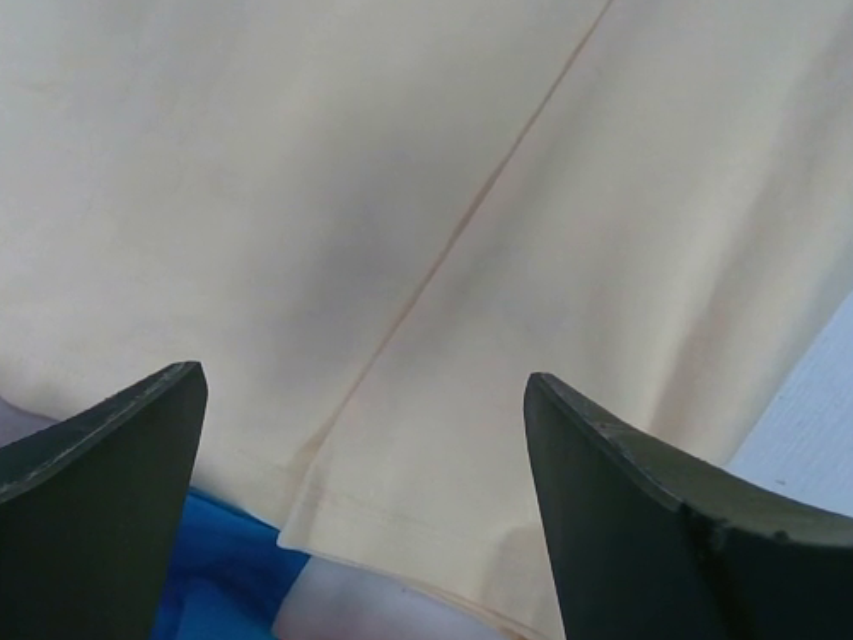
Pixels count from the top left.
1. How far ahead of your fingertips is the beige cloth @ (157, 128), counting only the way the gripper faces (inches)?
4.3 inches
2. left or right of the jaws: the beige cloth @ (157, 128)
left
